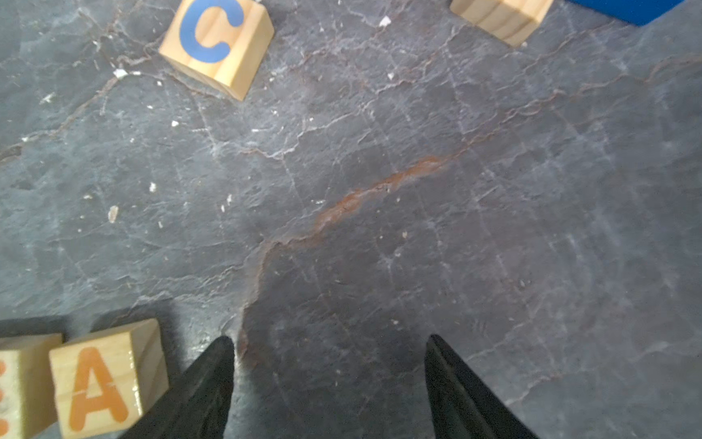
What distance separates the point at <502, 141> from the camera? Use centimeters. Estimated at 10.9 cm.
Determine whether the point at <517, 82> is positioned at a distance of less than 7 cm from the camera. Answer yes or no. no
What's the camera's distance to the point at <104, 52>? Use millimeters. Maybe 104 mm.
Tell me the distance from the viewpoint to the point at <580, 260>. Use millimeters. Roughly 109 mm from the viewpoint.
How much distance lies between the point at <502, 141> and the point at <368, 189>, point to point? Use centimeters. They're about 5.4 cm apart.
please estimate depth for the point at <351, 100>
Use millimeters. The depth is 107 mm.
